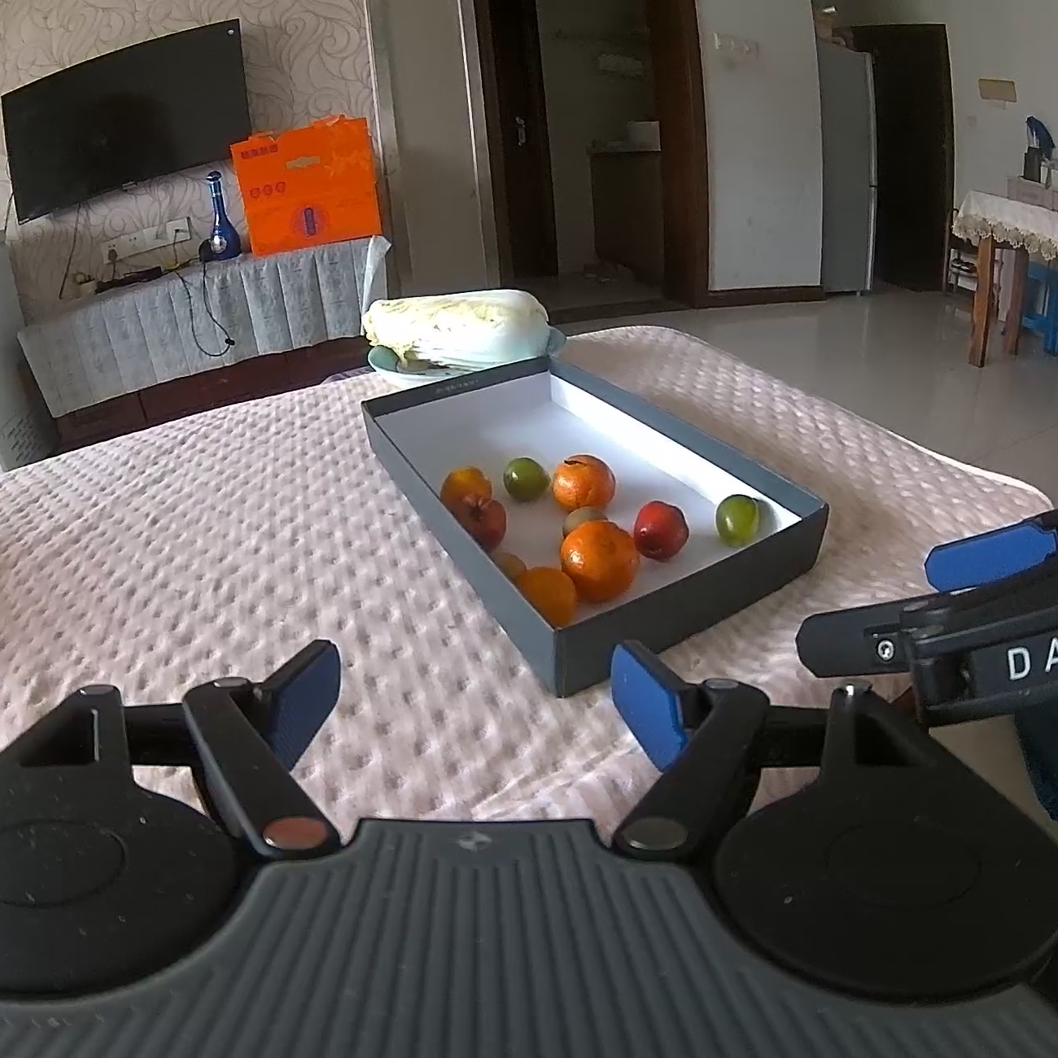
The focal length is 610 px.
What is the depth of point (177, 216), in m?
1.811
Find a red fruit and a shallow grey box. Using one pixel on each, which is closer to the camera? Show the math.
Red fruit: pixel (662, 534), depth: about 31.6 cm
Shallow grey box: pixel (570, 659), depth: about 24.5 cm
Comparison: 24.5 < 31.6
Closer: shallow grey box
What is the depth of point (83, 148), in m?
1.500
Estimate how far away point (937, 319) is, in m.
2.563
